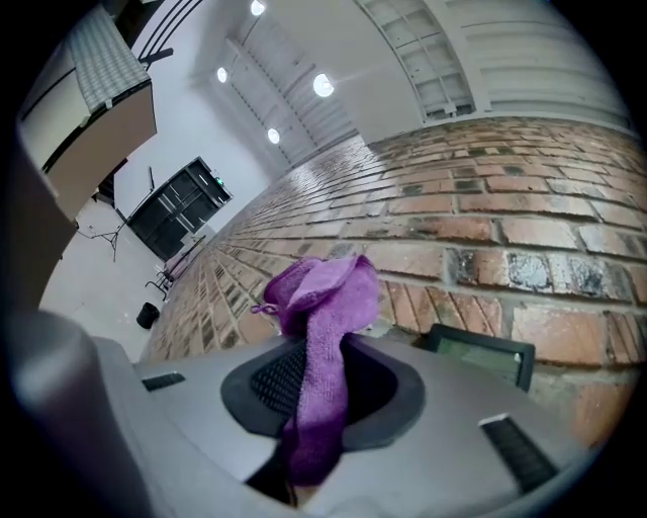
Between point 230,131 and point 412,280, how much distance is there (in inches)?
281.50

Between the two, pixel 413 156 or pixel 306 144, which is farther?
pixel 306 144

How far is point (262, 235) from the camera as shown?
647mm

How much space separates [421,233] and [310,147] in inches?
224.20

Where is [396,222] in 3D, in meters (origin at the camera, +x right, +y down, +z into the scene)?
(0.123, -0.058, 0.237)

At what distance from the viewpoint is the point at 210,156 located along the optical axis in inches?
159.62

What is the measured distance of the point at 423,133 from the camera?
53.6cm

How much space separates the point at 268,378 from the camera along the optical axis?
60 mm

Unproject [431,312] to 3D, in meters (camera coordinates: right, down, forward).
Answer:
(0.103, 0.053, 0.123)

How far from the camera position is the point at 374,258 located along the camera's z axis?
0.210m

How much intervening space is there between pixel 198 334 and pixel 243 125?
23.501 feet

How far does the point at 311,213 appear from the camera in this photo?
0.479 meters

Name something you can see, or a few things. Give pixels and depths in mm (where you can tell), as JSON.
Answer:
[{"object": "dark panel", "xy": [480, 353]}, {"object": "cloth", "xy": [324, 292], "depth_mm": 93}]

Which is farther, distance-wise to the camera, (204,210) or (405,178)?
(204,210)

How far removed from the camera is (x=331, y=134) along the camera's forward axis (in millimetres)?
3932

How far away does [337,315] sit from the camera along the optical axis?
9.4cm

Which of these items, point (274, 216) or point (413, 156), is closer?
point (413, 156)

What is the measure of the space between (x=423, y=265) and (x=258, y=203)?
7.284ft
